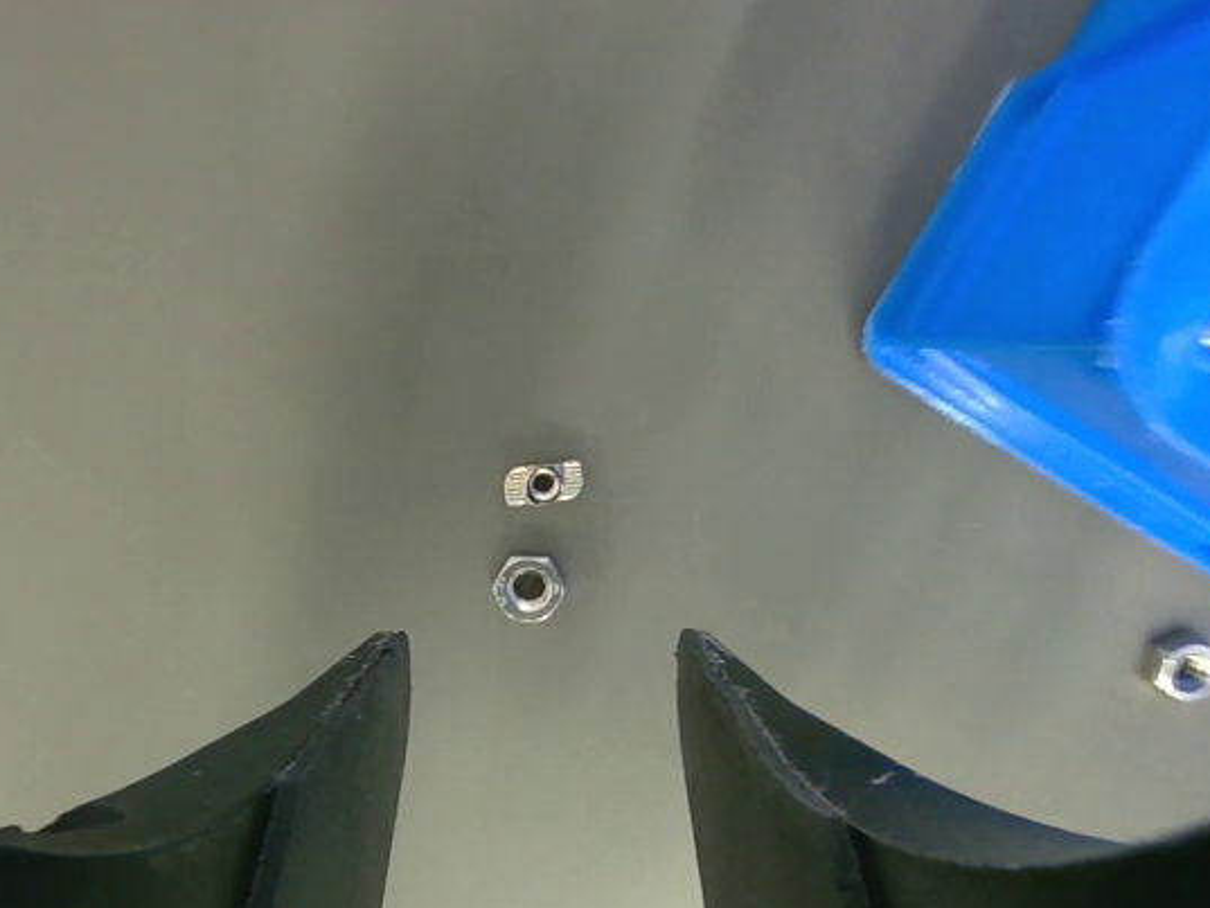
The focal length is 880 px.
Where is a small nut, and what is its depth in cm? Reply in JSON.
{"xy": [1186, 668], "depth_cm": 18.8}
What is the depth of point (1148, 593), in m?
0.185
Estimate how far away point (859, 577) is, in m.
0.183
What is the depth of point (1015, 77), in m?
0.161
